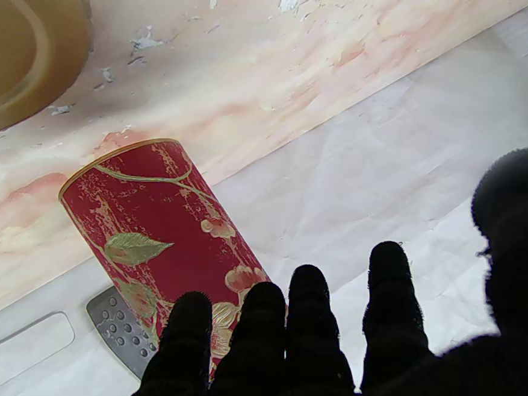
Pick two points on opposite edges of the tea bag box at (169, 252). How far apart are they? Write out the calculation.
True size ≈ 9.5 cm
Endpoints: (117, 288), (227, 215)
Size in the image = √((227 - 117)² + (288 - 215)²) = 132 px
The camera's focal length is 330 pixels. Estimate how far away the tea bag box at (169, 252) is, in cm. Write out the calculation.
Depth = focal length · true size / size in the image = 330 · 9.5 / 132 = 23.8 cm
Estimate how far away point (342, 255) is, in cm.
52.0
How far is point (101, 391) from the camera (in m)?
0.394
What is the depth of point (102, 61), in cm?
14.7
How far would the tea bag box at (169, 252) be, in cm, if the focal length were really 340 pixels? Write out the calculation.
Depth = focal length · true size / size in the image = 340 · 9.5 / 132 = 24.5 cm
